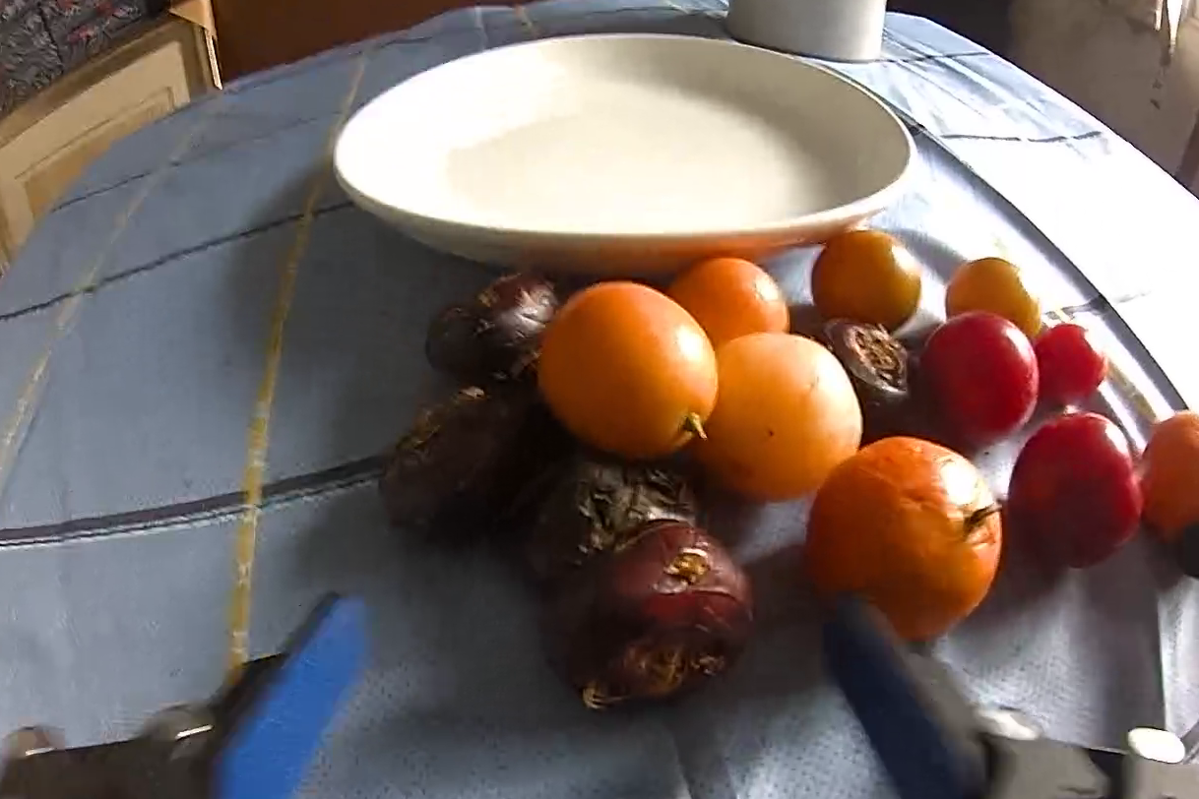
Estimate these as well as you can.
Operator: If a box is put right beside the orange at (904,522) on its right-hand side in the picture, is it horizontally closer to the dark wrinkled fruit at (658,615) than the orange at (904,522) is?
Robot: no
Operator: With x increasing rightward, is the step dx from the image centre to the orange at (904,522) positive?
Robot: yes
